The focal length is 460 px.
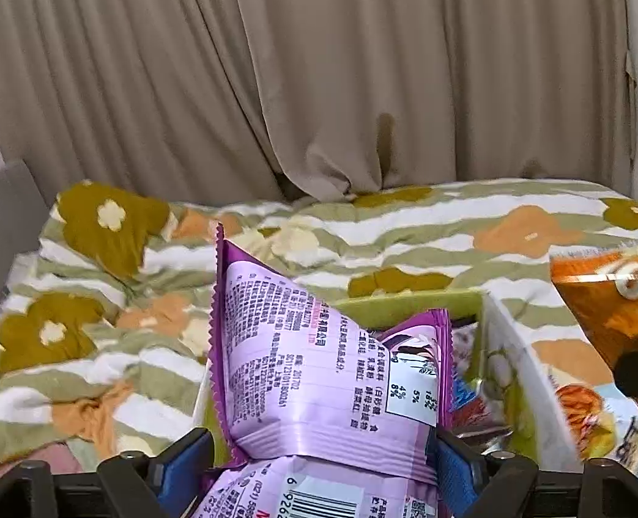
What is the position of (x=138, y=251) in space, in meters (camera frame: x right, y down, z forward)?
(-0.458, -0.030, 1.101)

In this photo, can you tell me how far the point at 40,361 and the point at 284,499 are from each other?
0.933m

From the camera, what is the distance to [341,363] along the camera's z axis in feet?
0.386

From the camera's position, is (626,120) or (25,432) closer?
(25,432)

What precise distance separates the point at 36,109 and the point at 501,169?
158.7cm

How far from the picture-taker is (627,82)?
119.4 cm

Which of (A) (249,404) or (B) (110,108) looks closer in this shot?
(A) (249,404)

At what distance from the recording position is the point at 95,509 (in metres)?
0.081

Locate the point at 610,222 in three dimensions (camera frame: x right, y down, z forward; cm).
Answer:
(78.0, -12.8, 105.1)

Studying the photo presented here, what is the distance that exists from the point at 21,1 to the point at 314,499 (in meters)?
1.686

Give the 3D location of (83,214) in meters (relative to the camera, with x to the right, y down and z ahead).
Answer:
(-0.607, -0.136, 1.073)

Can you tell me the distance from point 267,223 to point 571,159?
3.466 ft

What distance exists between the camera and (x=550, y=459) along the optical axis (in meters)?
0.253

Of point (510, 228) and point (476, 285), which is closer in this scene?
point (476, 285)

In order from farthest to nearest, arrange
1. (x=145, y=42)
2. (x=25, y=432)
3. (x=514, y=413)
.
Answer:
(x=145, y=42)
(x=25, y=432)
(x=514, y=413)

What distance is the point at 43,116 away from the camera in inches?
51.18

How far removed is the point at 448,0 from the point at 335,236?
0.842 meters

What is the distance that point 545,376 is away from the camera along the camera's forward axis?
28.5 centimetres

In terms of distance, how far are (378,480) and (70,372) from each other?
0.809 metres

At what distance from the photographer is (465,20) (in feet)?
4.045

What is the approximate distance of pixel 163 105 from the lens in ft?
4.423

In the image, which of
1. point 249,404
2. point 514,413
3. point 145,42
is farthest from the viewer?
point 145,42

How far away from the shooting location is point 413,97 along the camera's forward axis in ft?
4.304
